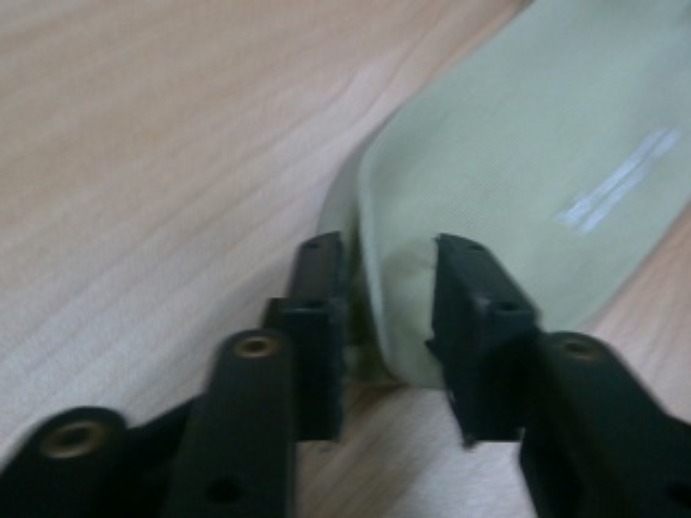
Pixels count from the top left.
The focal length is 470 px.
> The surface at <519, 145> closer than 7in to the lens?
yes
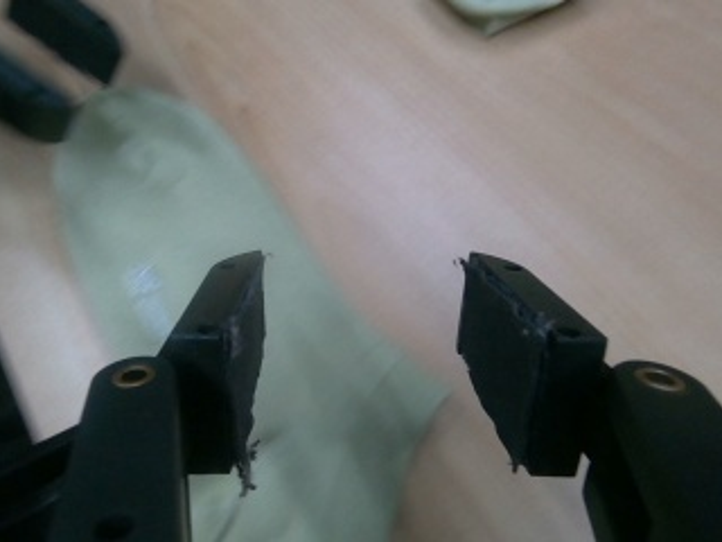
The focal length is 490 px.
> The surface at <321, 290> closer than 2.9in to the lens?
no
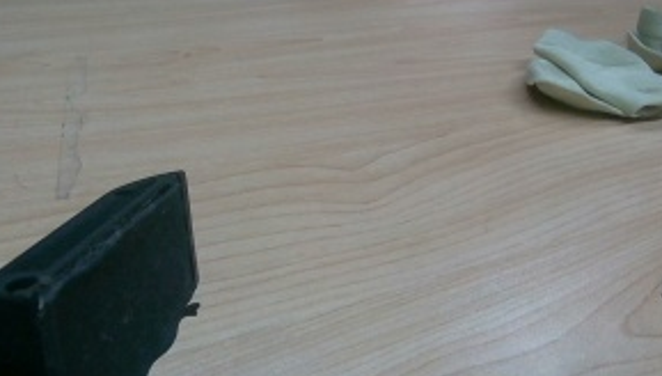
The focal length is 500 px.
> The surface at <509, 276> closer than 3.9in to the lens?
no
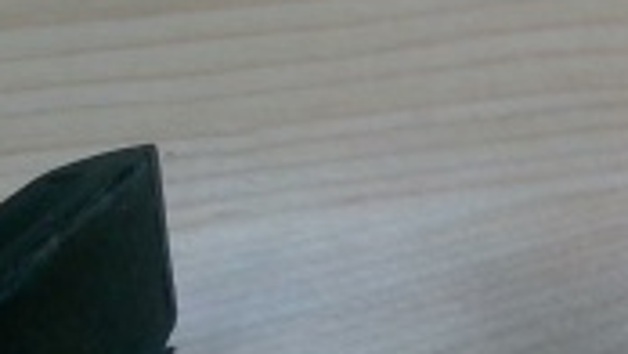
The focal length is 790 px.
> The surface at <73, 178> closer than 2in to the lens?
no
